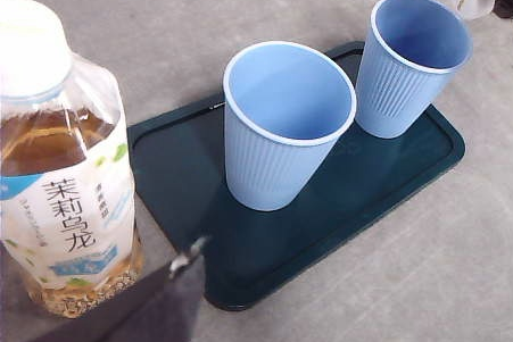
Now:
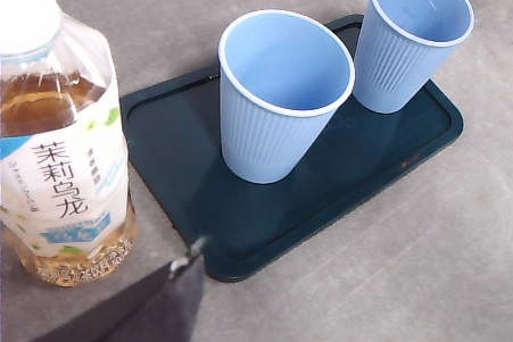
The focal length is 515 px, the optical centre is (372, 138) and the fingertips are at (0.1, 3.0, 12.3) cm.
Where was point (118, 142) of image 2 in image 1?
[125, 176]
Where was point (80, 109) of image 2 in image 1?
[89, 146]
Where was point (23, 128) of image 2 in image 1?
[34, 167]
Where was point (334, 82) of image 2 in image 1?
[337, 110]
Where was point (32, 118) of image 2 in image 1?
[43, 157]
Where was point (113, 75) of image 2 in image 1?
[121, 111]
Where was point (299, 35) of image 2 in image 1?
[301, 66]
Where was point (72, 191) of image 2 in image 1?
[80, 225]
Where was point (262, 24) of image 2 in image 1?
[264, 56]
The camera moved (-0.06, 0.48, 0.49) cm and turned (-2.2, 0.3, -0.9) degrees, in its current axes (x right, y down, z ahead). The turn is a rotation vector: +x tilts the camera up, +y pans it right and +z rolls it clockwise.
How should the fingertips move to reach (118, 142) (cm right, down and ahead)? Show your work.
In image 1: (125, 176)
Lens distortion: small
Corrected for the turn = (125, 176) rotated by (2.2, -0.3, 0.9) degrees = (122, 152)
Parallax in y = 152 - 142 = 10 px
Pixels from centre = 152 - 138 = 14 px
Depth = (focal length × move down - pixels from centre × move ahead) / parallax = (515 × 0.48 - 14 × 0.49) / 10 = (247.2 - 6.86) / 10 = 240.34 / 10 = 24.0 cm
Right of the camera = (x - centre x) × depth / focal length = (118 - 372) × 24.0 / 515 = -11.8 cm
Down from the camera = (y - centre y) × depth / focal length = (142 - 138) × 24.0 / 515 = 0.2 cm
From the fingertips = (right, down, depth) - fingertips = (-11.8, 0.2, 24.0) - (0.1, 3.0, 12.3) = (-11.9, -2.8, 11.7) cm
If I closed now, would that point be between the fingertips? no
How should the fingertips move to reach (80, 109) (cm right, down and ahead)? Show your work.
In image 1: (89, 146)
Lens distortion: small
Corrected for the turn = (89, 146) rotated by (2.2, -0.3, 0.9) degrees = (85, 122)
Parallax in y = 122 - 109 = 13 px
Pixels from centre = 122 - 138 = -16 px
Depth = (focal length × move down - pixels from centre × move ahead) / parallax = (515 × 0.48 - (-16) × 0.49) / 13 = (247.2 - (-7.84)) / 13 = 255.04 / 13 = 19.6 cm
Right of the camera = (x - centre x) × depth / focal length = (80 - 372) × 19.6 / 515 = -11.1 cm
Down from the camera = (y - centre y) × depth / focal length = (109 - 138) × 19.6 / 515 = -1.1 cm
From the fingertips = (right, down, depth) - fingertips = (-11.1, -1.1, 19.6) - (0.1, 3.0, 12.3) = (-11.2, -4.1, 7.3) cm
If I closed now, would that point be between the fingertips? no
